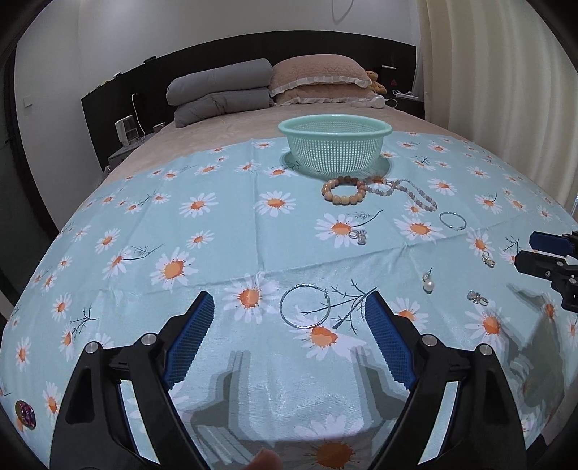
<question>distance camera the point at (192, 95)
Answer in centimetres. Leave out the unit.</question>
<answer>102.3</answer>
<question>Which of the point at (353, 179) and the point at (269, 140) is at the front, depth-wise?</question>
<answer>point at (353, 179)</answer>
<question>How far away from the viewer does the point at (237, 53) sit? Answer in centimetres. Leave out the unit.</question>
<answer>120.2</answer>
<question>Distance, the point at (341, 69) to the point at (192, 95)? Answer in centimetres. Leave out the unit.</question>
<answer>91.2</answer>
